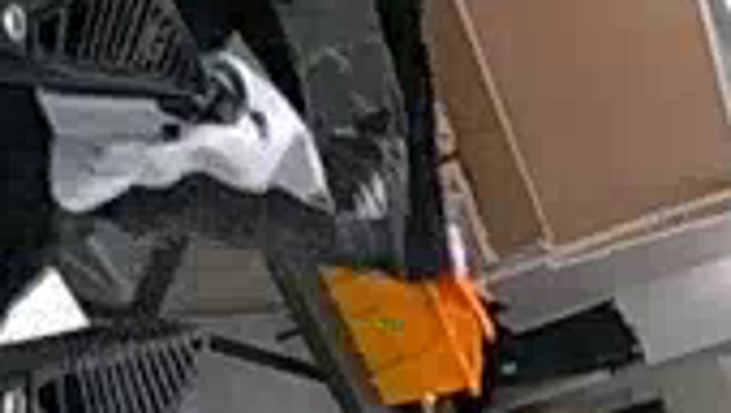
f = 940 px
Query: How far away from the viewer does the point at [685, 290] sit, in feet?
Result: About 15.9 feet
Query: I want to know how far the point at [582, 101] is from the camera. Use feet.
Result: About 11.5 feet
Query: Now determine: the point at [625, 286] or the point at [621, 126], which is farther from the camera?
Result: The point at [625, 286]
Query: dist the point at [621, 126] to the point at [582, 101], in feet?
Result: About 0.6 feet
Query: Depth ordering question: the point at [118, 290] in front of the point at [539, 118] relative to the camera? Answer yes or no.
Result: Yes
Query: Let me know whether the point at [526, 161] is farther from the camera than 20 feet. Answer yes or no.
Result: No
Query: How far off is the point at [539, 118] from the point at [118, 290], in feet?
Result: About 6.1 feet
Query: So how far is the point at [625, 286] from the point at [685, 290], in feet?
Result: About 1.1 feet
